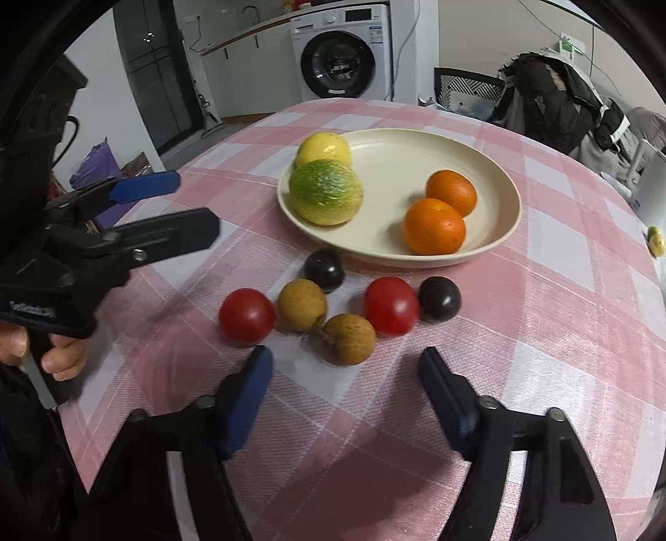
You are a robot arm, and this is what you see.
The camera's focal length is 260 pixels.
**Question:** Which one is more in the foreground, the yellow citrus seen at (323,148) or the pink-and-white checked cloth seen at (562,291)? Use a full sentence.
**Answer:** Comparing how far the yellow citrus seen at (323,148) and the pink-and-white checked cloth seen at (562,291) are from the camera, the nearer is the pink-and-white checked cloth.

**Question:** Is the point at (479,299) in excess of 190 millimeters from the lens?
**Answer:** no

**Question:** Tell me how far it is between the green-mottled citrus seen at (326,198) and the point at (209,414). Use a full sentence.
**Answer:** Measured point to point, the green-mottled citrus seen at (326,198) and the point at (209,414) are 140 millimeters apart.

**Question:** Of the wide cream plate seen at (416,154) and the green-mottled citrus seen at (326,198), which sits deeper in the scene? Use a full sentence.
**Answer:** Measured from the camera, the farther of the wide cream plate seen at (416,154) and the green-mottled citrus seen at (326,198) is the wide cream plate.

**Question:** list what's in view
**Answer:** A plate of citrus fruit, small red, brown and black round items, a checked tablecloth, gripper parts, a front-load washing machine and a dark bag.

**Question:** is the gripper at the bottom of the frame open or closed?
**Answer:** Open, jaws spread apart

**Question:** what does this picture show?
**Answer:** A gripper's jaws reach over a table where small round fruits sit in front of a plate of citrus, with a second gripper held at the left and a washing machine behind.

